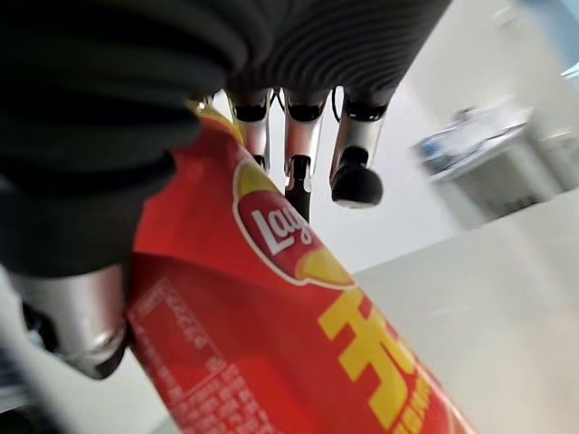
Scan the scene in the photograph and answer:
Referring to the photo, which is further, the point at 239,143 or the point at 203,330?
the point at 239,143

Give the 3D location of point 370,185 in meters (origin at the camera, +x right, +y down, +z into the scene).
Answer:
(0.041, -0.020, 0.124)

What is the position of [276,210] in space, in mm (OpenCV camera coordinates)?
(0, -6, 88)

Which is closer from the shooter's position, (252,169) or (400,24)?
(400,24)

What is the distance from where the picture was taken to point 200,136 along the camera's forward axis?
0.089m

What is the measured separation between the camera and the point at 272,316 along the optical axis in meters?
0.074

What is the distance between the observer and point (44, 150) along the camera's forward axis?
4.3 cm

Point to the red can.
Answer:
(298, 334)

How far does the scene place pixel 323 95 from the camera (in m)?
0.131

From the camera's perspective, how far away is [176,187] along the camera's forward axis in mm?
83

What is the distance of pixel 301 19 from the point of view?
5.9cm

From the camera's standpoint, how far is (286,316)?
0.074 meters

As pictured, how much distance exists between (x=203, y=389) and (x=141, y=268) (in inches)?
1.43

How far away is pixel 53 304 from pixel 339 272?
73mm

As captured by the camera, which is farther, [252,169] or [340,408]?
[252,169]

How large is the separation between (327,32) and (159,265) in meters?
0.072

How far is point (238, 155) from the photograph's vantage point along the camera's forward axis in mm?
92

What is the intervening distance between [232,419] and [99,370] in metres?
0.038
